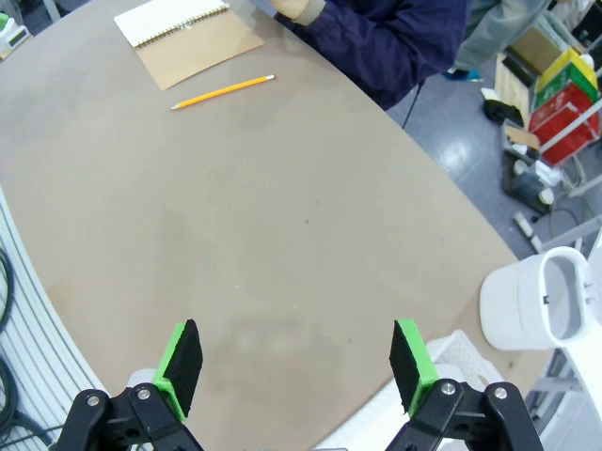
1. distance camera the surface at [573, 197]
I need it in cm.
172.7
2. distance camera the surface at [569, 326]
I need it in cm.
38.1
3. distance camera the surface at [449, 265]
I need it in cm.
47.9
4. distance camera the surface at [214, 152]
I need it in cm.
48.0
